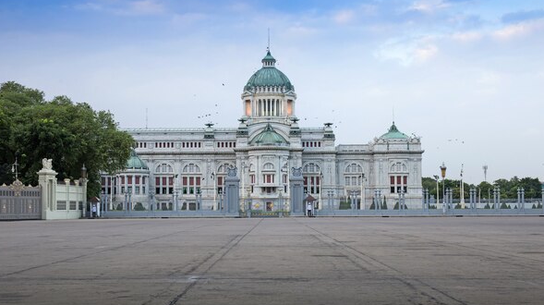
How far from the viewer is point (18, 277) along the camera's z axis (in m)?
12.8

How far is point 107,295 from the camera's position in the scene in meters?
10.4

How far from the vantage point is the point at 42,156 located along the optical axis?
7412 cm

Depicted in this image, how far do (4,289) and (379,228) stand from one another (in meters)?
28.7

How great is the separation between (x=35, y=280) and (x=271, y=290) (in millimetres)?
3818

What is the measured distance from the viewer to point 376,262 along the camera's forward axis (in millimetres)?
15615

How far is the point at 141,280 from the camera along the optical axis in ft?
40.4

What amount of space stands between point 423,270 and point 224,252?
6.41 metres

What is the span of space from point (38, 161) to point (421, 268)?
64234 millimetres

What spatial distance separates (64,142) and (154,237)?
161 ft

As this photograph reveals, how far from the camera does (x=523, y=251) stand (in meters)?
19.2

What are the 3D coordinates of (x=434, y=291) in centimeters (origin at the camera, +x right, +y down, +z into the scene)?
(210, 180, 1065)

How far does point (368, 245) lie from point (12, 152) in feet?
198

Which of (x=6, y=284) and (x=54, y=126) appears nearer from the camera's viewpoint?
(x=6, y=284)

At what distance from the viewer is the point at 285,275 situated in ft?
42.8

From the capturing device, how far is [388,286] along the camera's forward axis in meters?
11.3

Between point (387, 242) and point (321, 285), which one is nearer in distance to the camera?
point (321, 285)

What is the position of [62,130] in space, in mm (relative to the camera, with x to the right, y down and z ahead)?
(-18914, -1958, 74134)

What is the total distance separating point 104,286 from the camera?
11.4 metres

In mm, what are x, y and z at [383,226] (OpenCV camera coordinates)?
(5699, 3791, 42007)

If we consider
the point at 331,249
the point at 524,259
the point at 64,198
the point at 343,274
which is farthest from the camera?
the point at 64,198

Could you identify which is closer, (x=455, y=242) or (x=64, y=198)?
(x=455, y=242)

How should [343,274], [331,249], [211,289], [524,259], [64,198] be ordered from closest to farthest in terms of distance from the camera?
1. [211,289]
2. [343,274]
3. [524,259]
4. [331,249]
5. [64,198]
